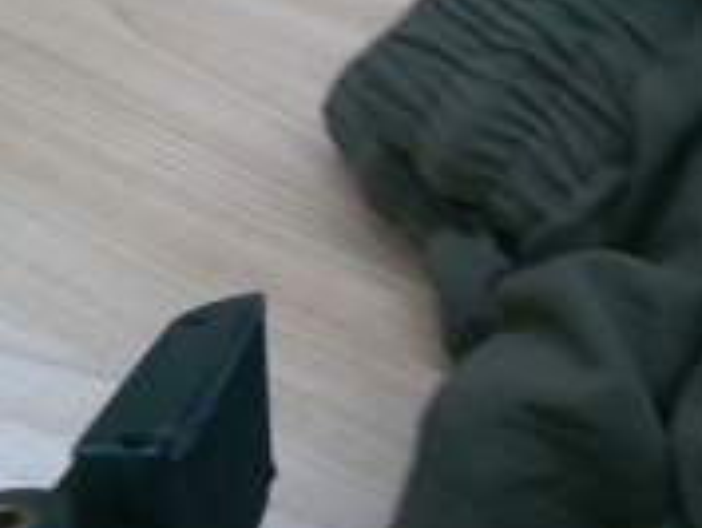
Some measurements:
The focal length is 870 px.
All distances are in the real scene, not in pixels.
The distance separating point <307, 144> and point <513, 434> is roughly 0.13 metres.
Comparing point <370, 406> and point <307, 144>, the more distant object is point <307, 144>.
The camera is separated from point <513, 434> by 0.10 metres.
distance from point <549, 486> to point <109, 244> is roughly 0.13 metres
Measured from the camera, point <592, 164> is 0.15 metres away.
